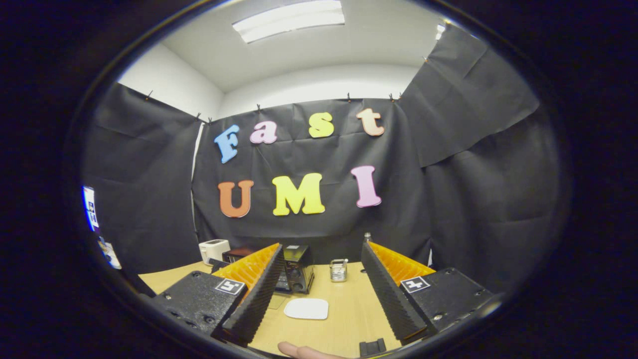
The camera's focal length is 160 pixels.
(1) Point x=226, y=186 is how far from point x=322, y=66 in inches? Round it. Number only.
Solution: 102
(2) What's the depth to point x=322, y=66 in inches? Round it. Number only.
Solution: 80
(3) How far apart, point to point, are point x=370, y=140 and point x=396, y=79 in inches? Round it. Number only.
Solution: 66
(4) Any idea how far point x=215, y=241 is from point x=311, y=136 in inches? Round it. Number only.
Solution: 44
